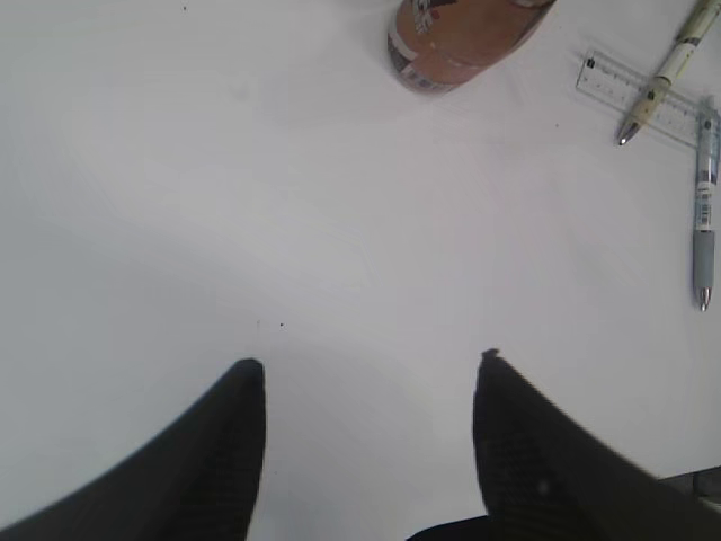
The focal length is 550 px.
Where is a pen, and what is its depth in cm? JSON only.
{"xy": [710, 121], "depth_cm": 38.4}
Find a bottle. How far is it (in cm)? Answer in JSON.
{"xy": [444, 42], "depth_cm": 26.1}
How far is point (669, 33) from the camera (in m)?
0.38
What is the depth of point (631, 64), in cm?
36.7
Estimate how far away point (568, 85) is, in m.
0.35
